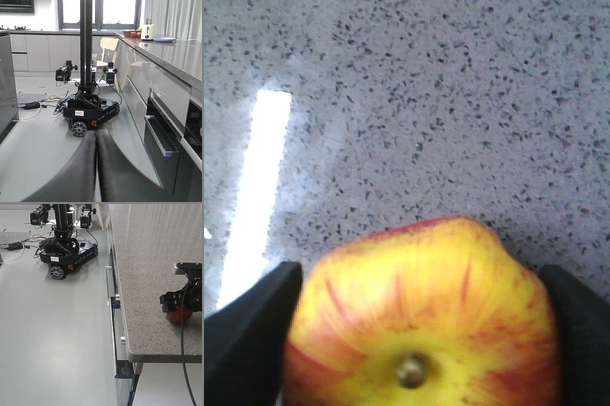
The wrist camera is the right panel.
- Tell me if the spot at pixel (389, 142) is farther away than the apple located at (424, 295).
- Yes.
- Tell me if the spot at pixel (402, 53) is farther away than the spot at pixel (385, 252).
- Yes.
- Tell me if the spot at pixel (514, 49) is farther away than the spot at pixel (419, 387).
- Yes.
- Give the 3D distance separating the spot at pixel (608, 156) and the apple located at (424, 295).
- 0.097 metres or so.
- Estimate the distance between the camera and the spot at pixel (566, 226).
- The camera is 0.144 metres from the spot at pixel (566, 226).
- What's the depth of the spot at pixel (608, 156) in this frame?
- Approximately 0.145 metres.
